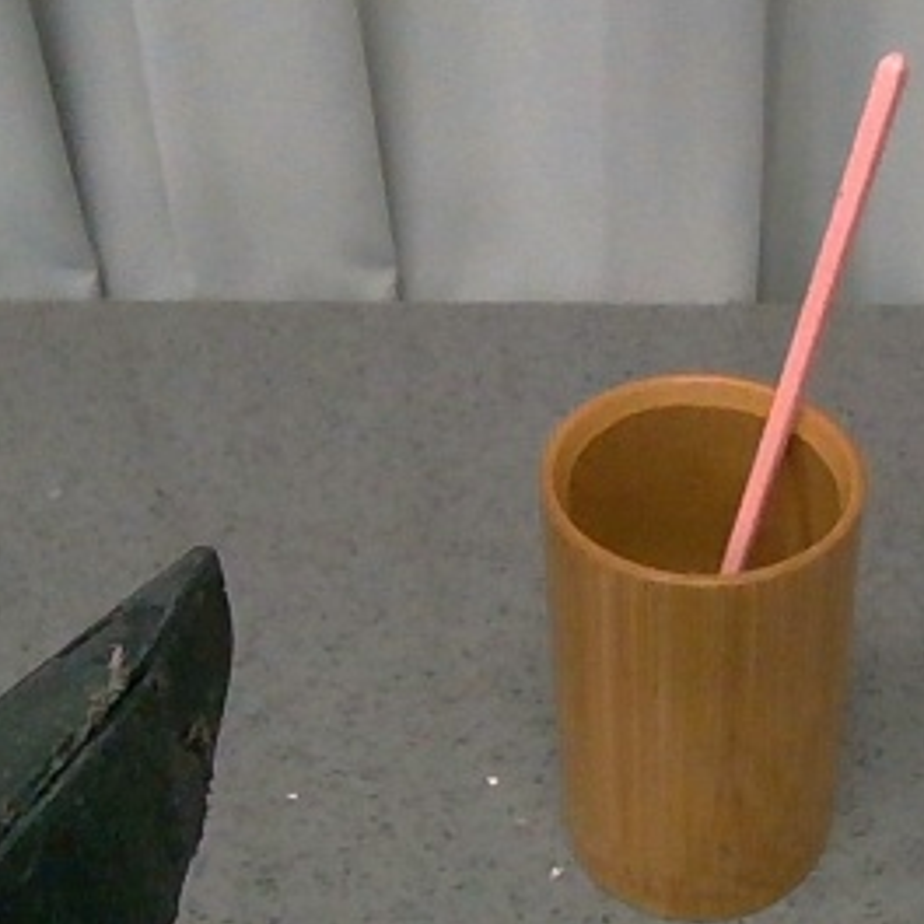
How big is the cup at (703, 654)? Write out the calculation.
True size ≈ 14.9 cm
Edges: (703, 376), (703, 918)
Size in pixels = 918 - 376 = 542 px
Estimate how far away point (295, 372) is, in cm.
61.3
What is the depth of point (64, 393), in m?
0.598
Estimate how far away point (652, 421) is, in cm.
38.1
